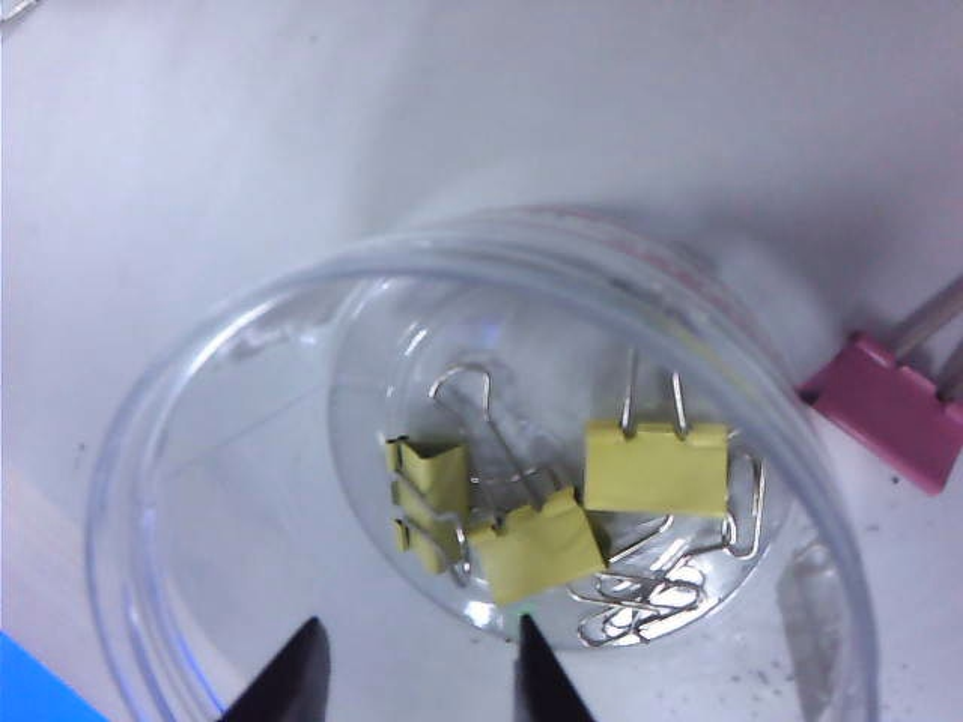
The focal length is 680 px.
If the arm carries something sideways from the pink binder clip at (905, 414) to the yellow clip at (546, 548), which direction does it move across the picture, left or right?
Answer: Left
Measuring x from the photo's centre, increasing to the right, is the pink binder clip at (905, 414)'s horizontal error positive or negative?
Answer: Positive
After mirroring the image top-to-bottom, which would appear higher, the pink binder clip at (905, 414) or the yellow clip at (546, 548)?
Answer: The yellow clip
